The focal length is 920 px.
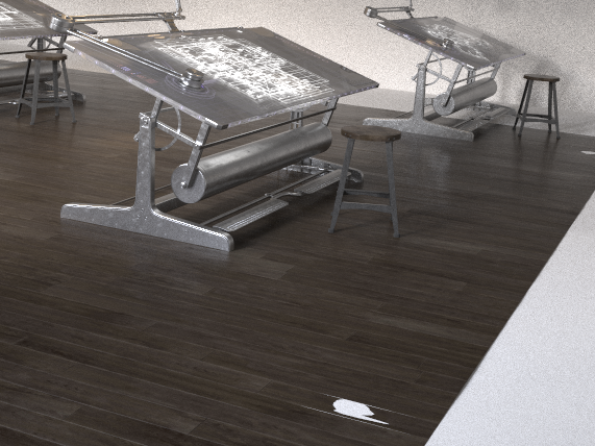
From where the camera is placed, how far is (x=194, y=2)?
11345 mm

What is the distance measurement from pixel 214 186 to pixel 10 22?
394 centimetres

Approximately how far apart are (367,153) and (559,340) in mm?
3410

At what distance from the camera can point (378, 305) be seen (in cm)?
380

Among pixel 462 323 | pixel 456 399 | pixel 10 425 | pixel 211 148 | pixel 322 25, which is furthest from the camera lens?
pixel 322 25

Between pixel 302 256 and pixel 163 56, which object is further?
pixel 163 56

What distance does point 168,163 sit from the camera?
20.0 feet

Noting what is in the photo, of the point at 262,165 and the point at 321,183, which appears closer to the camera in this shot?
the point at 262,165

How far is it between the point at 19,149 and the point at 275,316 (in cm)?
326

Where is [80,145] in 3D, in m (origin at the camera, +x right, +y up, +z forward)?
(-1.51, 0.54, 6.46)

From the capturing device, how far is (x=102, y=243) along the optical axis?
439 centimetres

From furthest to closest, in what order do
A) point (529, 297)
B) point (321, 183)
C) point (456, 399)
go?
point (321, 183)
point (529, 297)
point (456, 399)

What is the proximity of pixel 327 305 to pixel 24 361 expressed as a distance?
1.21 metres

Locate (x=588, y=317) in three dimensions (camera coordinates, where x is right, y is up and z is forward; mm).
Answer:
(1198, -387, 3814)

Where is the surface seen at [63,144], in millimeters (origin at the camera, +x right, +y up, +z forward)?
(-1630, 551, 6463)

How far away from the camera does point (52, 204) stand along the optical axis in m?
4.97

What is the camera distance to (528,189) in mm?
5999

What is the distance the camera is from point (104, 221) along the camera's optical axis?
464 cm

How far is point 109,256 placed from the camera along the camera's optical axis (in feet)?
13.8

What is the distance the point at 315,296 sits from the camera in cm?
386

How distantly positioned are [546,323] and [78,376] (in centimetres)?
183

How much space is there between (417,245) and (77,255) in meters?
1.64

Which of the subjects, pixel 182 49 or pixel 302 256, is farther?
pixel 182 49
